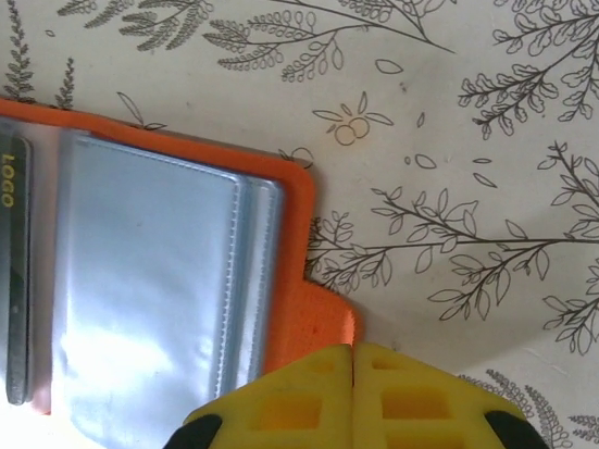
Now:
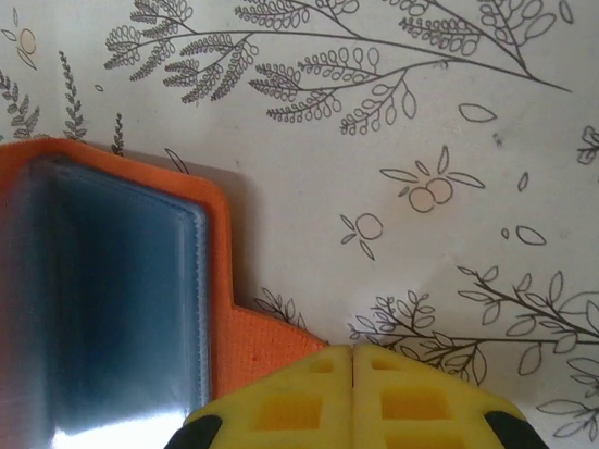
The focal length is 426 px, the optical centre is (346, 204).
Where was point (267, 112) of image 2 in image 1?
[219, 61]
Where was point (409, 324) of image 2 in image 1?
[332, 239]
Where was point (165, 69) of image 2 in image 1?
[122, 19]
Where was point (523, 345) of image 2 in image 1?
[419, 248]
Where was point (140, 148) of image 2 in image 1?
[91, 91]
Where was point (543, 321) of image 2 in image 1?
[433, 228]
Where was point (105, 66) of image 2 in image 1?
[59, 13]
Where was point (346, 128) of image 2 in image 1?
[286, 77]
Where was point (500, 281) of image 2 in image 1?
[403, 198]
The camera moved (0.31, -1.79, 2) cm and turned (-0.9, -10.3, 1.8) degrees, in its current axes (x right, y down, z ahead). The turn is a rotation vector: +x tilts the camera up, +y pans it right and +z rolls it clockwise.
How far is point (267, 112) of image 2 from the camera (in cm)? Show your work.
In image 1: (219, 61)
Lens distortion: small
Corrected for the turn = (219, 61) rotated by (0.9, 10.3, -1.8) degrees = (294, 62)
Parallax in y = 62 - 112 = -50 px
Pixels from centre = 62 - 204 = -142 px
Depth = (focal length * move down - pixels from centre * move ahead) / parallax = (426 * (-1.79) - (-142) * 2) / (-50) = (-762.54 - (-284)) / (-50) = -478.54 / (-50) = 9.6 cm
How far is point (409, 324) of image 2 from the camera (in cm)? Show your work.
In image 1: (332, 239)
Lens distortion: small
Corrected for the turn = (332, 239) rotated by (0.9, 10.3, -1.8) degrees = (410, 232)
Parallax in y = 232 - 324 = -92 px
Pixels from centre = 232 - 204 = 28 px
Depth = (focal length * move down - pixels from centre * move ahead) / parallax = (426 * (-1.79) - 28 * 2) / (-92) = (-762.54 - 56) / (-92) = -818.54 / (-92) = 8.9 cm
